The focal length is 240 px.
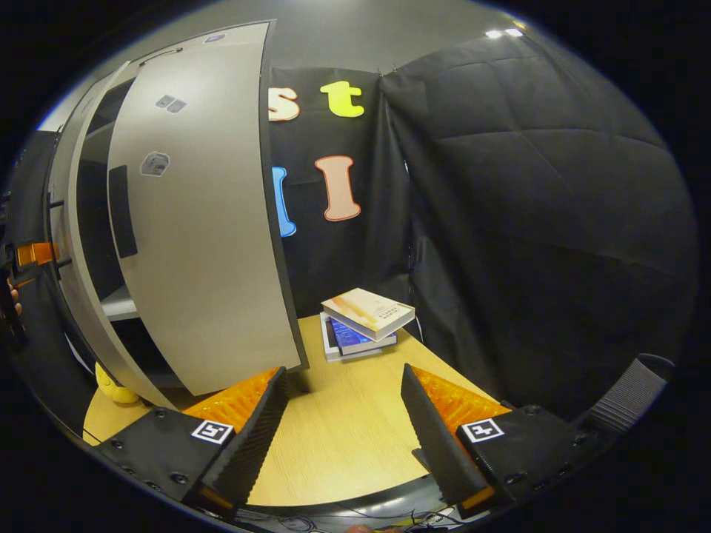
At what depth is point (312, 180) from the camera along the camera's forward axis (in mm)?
848

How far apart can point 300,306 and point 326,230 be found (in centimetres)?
36.3

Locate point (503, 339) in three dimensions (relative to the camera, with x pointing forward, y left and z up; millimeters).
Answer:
(684, -532, -289)

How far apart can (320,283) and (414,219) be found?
1.716 feet

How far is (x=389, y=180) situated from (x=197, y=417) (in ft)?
3.543

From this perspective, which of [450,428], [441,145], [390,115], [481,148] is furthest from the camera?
[390,115]

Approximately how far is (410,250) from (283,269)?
797 mm

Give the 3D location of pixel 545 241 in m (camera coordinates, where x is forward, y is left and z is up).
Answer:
(0.493, -0.526, 0.081)

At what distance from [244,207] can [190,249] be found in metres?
0.106

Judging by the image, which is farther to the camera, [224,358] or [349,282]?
[349,282]

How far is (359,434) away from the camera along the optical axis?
360 mm

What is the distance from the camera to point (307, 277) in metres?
0.916

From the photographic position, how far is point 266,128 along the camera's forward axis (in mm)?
290

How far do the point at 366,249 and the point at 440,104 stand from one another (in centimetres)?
77.3

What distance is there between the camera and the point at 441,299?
96.8cm

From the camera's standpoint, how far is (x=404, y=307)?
0.686m

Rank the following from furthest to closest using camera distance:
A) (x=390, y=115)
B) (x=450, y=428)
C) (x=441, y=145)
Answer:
(x=390, y=115) → (x=441, y=145) → (x=450, y=428)

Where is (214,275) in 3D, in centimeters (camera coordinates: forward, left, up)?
(30.6, 20.9, -1.5)

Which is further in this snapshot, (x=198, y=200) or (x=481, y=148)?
(x=481, y=148)

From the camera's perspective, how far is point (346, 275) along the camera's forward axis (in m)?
1.006

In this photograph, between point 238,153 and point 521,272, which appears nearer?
point 238,153

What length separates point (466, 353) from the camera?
868 millimetres

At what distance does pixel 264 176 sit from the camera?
312mm
